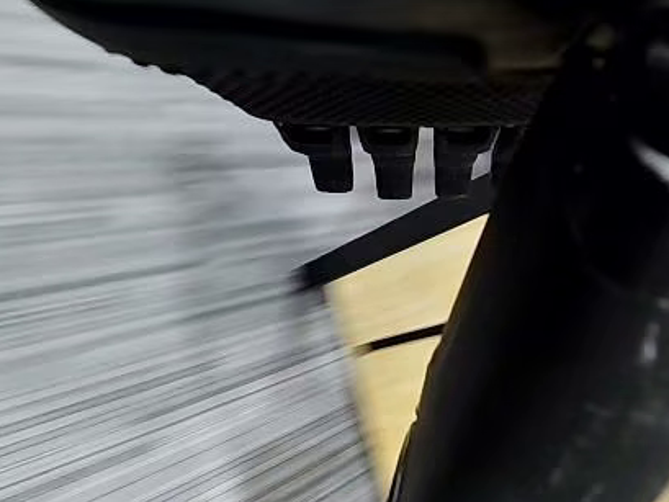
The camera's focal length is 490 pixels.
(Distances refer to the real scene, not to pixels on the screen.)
The distance separating pixel [162, 300] and pixel [107, 251] is roughly 3.5 inches.
In this image, the depth of pixel [157, 244] is roughly 28.5 inches.
In terms of distance to the camera, between pixel [331, 112] and pixel [112, 219] the larger belongs to pixel [112, 219].
Depth comparison of pixel [466, 342] and pixel [162, 300]: the farther is pixel [162, 300].
